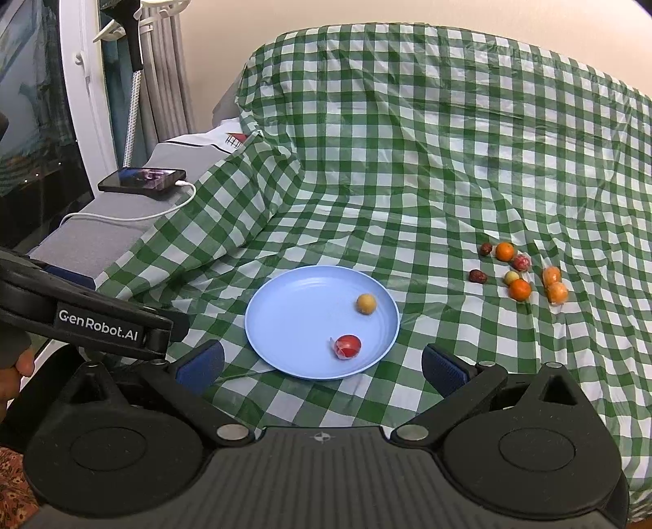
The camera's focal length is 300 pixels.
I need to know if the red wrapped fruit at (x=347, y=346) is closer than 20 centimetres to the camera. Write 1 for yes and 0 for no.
0
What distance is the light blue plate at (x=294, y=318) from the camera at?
Roughly 41.1 centimetres from the viewpoint.
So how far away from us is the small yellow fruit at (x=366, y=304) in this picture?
40.6 centimetres.
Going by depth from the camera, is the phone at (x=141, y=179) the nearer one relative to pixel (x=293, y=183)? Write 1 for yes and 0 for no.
1
